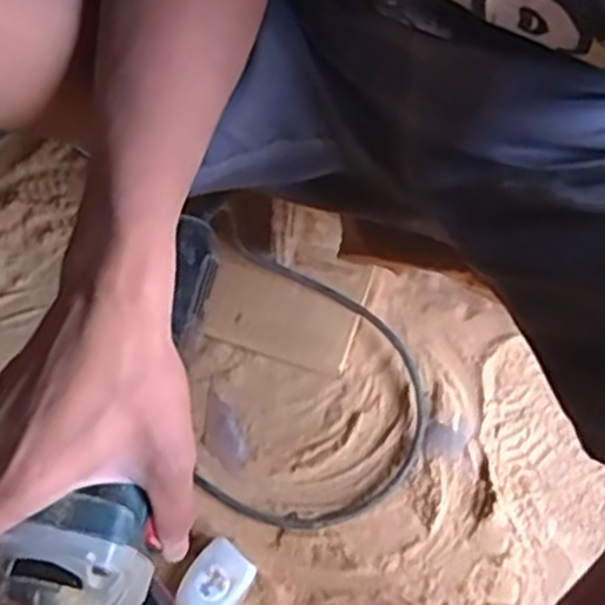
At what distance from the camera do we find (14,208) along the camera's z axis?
2.583 feet

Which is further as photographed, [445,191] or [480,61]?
[445,191]

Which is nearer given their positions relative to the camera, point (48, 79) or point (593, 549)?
point (48, 79)

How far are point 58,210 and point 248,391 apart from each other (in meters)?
0.27

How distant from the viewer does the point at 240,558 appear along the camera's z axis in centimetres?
63.6

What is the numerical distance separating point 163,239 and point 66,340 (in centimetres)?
6.4

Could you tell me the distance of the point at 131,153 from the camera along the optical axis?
1.229 feet

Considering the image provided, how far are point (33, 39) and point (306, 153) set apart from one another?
0.17 metres

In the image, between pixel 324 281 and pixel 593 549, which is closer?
pixel 593 549

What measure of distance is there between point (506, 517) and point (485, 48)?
409 millimetres

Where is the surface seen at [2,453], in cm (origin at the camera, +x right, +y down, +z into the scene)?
(-13.5, 6.8, 36.6)

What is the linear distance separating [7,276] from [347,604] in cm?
42.3

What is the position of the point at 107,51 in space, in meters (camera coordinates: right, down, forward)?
(-0.097, -0.125, 0.399)

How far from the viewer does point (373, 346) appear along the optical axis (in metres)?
0.73

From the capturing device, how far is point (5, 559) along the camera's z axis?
0.37m

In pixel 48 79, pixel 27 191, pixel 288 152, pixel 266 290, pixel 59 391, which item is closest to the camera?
pixel 59 391

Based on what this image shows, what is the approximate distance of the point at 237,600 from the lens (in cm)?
63.6

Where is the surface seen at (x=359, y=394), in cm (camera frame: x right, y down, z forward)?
(4.9, 7.9, 70.9)

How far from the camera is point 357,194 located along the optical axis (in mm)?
525

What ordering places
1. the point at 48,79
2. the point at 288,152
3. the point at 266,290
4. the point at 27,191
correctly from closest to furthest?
the point at 48,79 < the point at 288,152 < the point at 266,290 < the point at 27,191

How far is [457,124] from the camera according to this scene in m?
0.43

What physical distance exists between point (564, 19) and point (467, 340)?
0.44 meters

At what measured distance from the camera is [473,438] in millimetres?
688
